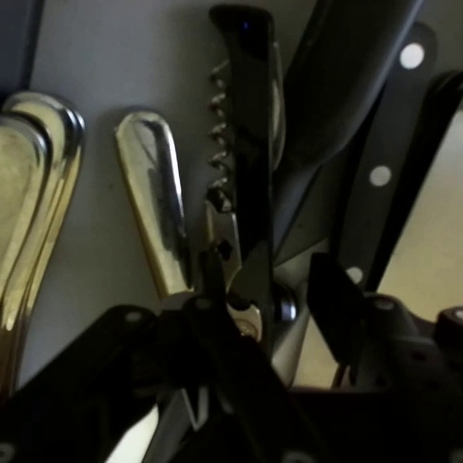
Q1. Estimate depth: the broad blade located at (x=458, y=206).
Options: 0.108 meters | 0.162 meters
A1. 0.162 meters

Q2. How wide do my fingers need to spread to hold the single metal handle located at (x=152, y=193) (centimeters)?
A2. 1.8 centimeters

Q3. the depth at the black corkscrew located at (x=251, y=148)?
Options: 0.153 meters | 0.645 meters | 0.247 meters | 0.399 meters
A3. 0.153 meters

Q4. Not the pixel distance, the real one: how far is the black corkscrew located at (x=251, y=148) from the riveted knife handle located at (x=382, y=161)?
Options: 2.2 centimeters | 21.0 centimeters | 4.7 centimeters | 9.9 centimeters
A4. 4.7 centimeters

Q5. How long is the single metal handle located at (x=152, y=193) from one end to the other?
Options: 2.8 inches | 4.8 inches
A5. 2.8 inches

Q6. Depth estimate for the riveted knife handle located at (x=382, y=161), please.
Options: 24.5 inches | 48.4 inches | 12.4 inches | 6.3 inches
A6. 6.3 inches

